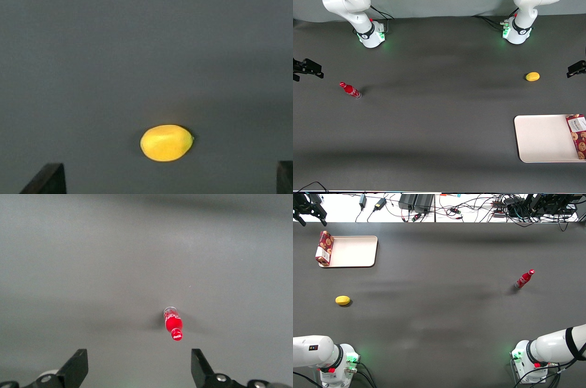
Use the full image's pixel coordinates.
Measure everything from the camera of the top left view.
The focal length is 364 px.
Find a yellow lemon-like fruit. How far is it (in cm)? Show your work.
Pixel: (166, 143)
Edge pixels: (140, 143), (193, 143)
Size in pixels = 193 - 140 = 53 px
Actual size ~ 8.6 cm
Distance = focal length * actual size / size in pixels = 364 * 8.6 / 53 = 59.1 cm
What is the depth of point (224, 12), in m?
0.564
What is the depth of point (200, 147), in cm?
61.7
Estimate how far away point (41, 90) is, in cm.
59.7
